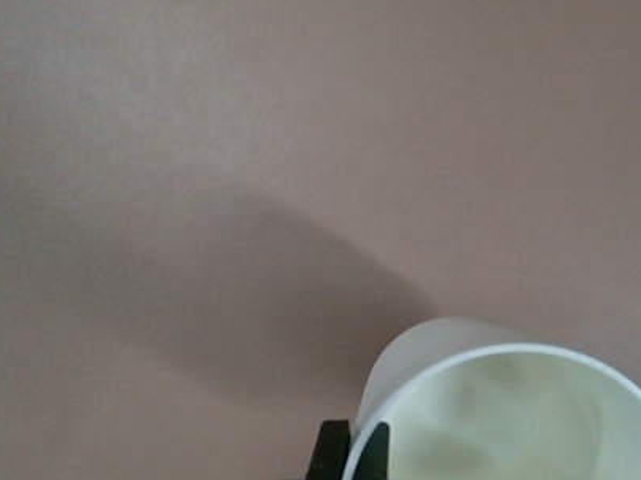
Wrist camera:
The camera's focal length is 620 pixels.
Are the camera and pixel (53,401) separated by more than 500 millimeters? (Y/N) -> N
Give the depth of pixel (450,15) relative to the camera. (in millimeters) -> Its depth is about 243 millimeters.
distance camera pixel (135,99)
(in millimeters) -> The camera is 250 millimeters from pixel (135,99).
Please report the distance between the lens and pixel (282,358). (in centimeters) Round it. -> Around 25 centimeters.
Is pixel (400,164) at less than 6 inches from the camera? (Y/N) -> N
